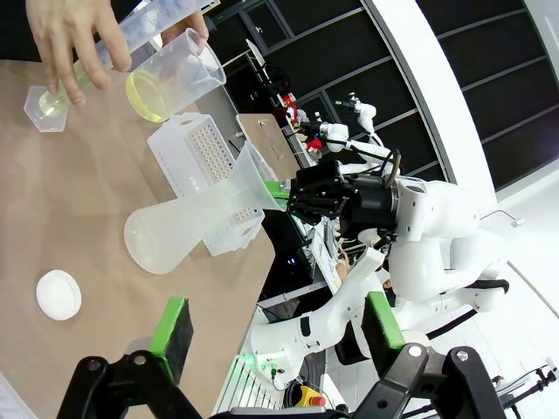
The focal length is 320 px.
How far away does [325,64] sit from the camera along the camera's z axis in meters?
4.074

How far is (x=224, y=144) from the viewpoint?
2.441 feet

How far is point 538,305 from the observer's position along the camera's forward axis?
2.331m

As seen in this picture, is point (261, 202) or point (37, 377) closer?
point (37, 377)

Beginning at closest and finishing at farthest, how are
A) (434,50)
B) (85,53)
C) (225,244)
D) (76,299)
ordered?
(85,53)
(76,299)
(225,244)
(434,50)

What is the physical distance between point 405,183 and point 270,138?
1.865 meters

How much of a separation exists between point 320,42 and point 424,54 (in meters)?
1.461

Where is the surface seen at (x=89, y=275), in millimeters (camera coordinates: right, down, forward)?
(-225, 71, 327)

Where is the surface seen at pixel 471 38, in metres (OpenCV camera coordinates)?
(2.735, -2.512, 3.382)

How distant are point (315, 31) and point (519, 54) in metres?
3.151

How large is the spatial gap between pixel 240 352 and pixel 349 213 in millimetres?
555

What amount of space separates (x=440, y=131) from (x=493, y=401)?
4.666 metres

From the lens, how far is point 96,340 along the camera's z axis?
11.64 inches

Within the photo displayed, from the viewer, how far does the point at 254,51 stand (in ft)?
12.645

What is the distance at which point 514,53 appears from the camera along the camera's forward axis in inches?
129.86

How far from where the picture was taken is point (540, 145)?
148.75 inches

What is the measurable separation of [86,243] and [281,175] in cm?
172.3

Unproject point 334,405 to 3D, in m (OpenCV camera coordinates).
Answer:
(0.212, 0.716, 1.037)

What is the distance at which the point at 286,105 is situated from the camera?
3741mm

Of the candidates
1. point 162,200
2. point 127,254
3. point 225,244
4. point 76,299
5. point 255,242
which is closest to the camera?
point 76,299

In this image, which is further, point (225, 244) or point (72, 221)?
point (225, 244)

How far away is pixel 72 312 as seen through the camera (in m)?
0.275

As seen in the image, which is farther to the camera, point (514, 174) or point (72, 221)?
point (514, 174)
